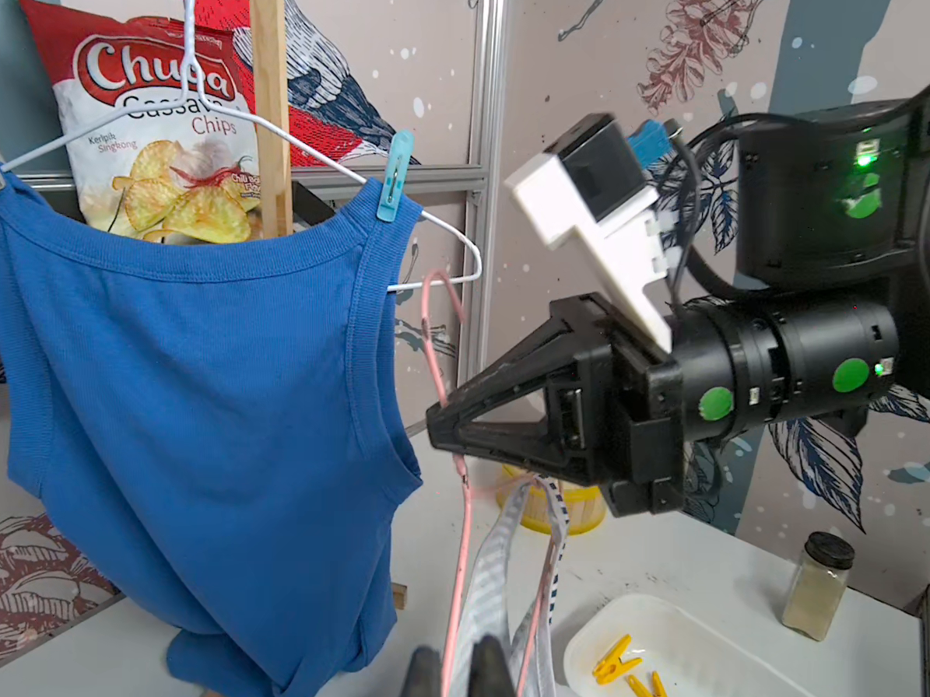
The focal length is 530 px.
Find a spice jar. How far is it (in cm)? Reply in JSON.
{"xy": [819, 583], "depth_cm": 56.2}
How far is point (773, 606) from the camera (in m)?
0.625
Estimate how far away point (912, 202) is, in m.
0.203
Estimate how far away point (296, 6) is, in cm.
61.7
